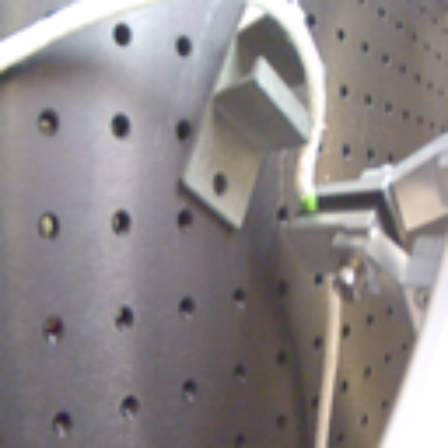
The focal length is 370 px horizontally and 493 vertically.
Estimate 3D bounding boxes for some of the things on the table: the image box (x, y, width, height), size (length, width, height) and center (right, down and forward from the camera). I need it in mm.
- gray metal bracket: [182, 18, 130, 210], [53, 30, 29], [11, -28, 135] mm

